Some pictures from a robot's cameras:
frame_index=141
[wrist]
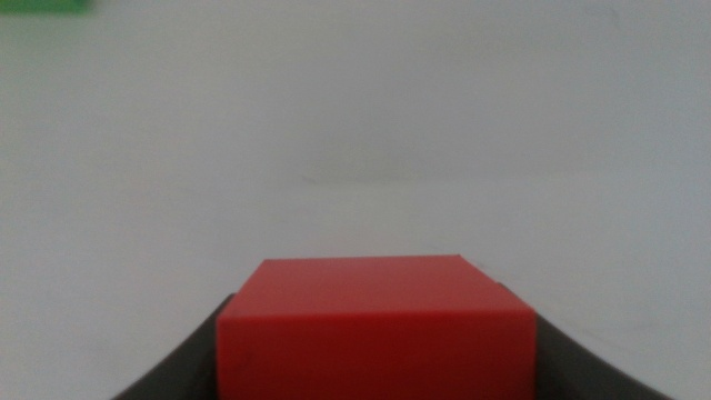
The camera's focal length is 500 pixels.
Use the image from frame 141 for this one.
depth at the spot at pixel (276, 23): 0.205 m
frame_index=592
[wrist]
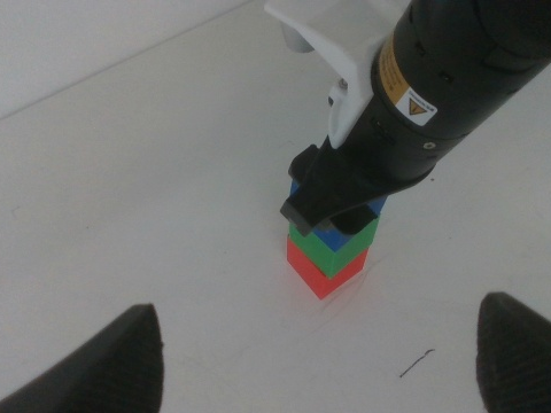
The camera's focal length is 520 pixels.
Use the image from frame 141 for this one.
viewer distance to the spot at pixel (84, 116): 0.200 m
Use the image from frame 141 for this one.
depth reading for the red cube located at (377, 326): 0.090 m
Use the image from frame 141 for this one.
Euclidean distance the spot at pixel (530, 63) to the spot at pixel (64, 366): 0.223 m
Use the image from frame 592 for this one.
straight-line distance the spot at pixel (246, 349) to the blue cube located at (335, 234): 0.144 m
